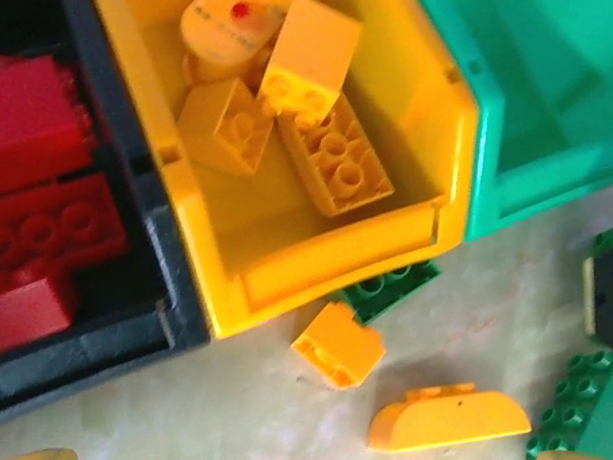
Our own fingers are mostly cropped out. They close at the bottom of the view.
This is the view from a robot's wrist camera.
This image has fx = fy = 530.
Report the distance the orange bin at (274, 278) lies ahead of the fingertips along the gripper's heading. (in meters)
0.114
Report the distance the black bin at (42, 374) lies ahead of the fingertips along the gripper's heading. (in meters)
0.079
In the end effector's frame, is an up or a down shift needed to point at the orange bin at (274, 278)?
down
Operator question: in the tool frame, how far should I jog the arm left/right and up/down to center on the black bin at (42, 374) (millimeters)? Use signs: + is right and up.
[-95, -51]
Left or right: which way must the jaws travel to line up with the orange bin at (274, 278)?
left
